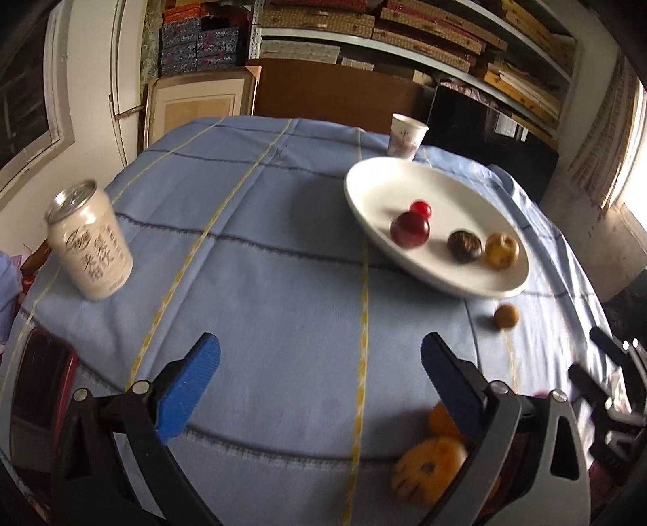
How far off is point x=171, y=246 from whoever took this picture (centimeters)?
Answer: That's 21cm.
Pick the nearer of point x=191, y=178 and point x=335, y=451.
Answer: Point x=335, y=451 sits closer.
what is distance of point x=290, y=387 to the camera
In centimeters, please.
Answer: Looks like 15cm.
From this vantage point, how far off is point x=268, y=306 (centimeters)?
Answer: I'd say 19cm.
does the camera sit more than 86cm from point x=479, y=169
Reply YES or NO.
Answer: NO
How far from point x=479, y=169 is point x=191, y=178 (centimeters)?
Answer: It's about 65cm.
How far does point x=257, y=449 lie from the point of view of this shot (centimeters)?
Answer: Close to 12cm.
